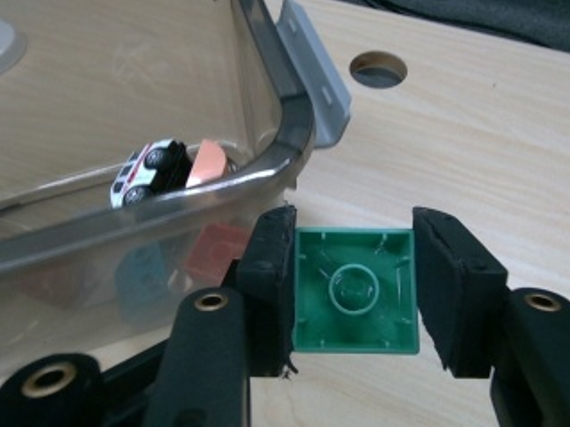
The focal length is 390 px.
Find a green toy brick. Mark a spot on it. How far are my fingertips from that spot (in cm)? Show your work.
Where the fingertips would meet: pixel (351, 235), depth ≈ 11.2 cm
Green toy brick: pixel (354, 293), depth ≈ 9.8 cm
Forward = object depth - fingertip depth = 9.8 - 11.2 = -1.4 cm
Right of the fingertips ≈ 0.0 cm
Down from the fingertips ≈ 1.4 cm
Straight-line distance = √(forward² + right² + down²) = √((-1.4)² + 0.0² + 1.4²) = 2.0 cm
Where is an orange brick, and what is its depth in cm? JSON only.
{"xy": [206, 163], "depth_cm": 23.7}
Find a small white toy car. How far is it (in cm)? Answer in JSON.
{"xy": [143, 174], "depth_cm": 22.1}
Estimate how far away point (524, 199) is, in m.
0.264
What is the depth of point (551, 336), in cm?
5.9
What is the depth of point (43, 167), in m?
0.270
